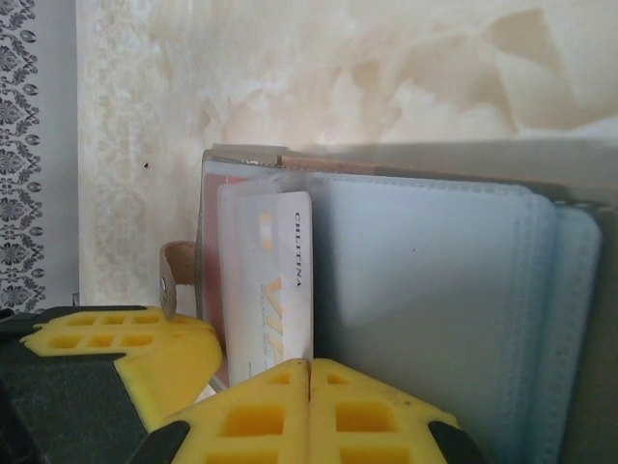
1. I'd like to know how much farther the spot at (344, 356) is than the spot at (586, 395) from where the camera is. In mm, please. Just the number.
33
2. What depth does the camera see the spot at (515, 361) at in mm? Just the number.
62
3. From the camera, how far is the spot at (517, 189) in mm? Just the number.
60
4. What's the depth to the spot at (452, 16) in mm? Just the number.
75
